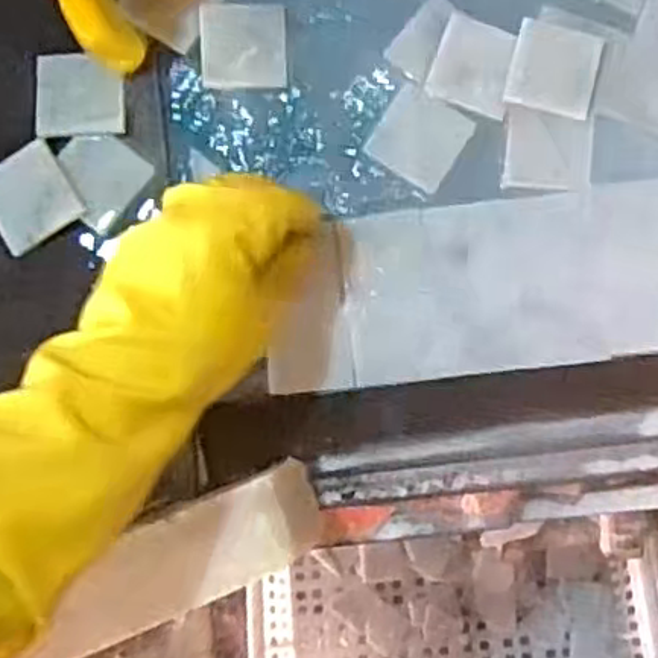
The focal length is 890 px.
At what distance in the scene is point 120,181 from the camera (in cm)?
52.7

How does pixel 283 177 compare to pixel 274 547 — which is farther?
pixel 283 177

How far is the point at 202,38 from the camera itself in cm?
52.3

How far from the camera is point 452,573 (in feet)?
3.533

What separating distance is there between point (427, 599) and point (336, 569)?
11.6 cm

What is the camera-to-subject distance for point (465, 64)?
50.2cm

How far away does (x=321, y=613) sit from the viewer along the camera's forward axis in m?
1.088

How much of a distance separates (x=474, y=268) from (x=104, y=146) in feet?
0.735

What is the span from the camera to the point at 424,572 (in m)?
1.081

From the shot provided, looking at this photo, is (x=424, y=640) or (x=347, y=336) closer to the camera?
(x=347, y=336)

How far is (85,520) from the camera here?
1.291ft

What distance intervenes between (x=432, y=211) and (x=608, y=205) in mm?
100

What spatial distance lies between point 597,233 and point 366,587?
706 mm

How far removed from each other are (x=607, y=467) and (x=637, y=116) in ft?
0.656

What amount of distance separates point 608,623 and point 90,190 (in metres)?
0.812

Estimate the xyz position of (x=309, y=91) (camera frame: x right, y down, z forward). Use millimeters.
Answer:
(-11, -139, 522)

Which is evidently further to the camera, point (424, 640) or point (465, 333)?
point (424, 640)

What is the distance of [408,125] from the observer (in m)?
0.513

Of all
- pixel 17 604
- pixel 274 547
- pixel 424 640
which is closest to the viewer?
pixel 17 604

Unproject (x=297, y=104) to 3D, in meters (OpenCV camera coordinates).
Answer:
(-0.018, -0.132, 0.524)

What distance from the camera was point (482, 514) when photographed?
53.3 cm

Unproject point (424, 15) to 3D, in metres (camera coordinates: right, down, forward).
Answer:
(0.055, -0.181, 0.508)

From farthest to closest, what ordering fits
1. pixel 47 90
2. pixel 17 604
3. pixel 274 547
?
pixel 47 90 → pixel 274 547 → pixel 17 604
